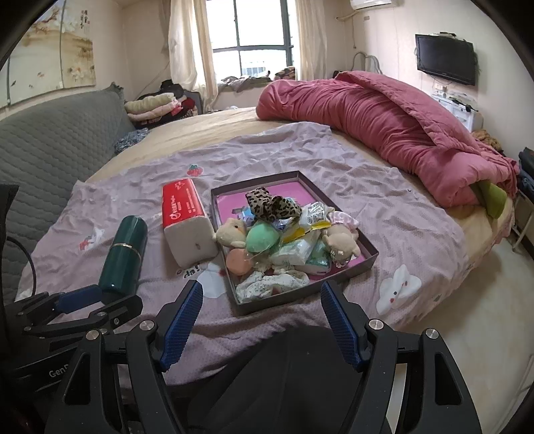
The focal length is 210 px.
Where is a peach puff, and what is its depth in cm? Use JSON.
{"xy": [239, 262], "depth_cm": 28.8}
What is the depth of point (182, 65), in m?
1.916
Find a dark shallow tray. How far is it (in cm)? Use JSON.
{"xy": [344, 274], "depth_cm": 27.4}
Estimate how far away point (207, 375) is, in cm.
22.3
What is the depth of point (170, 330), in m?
0.074
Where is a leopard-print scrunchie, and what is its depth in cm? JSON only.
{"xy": [272, 205], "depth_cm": 27.7}
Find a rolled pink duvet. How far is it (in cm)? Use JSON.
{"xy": [384, 130], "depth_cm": 56.7}
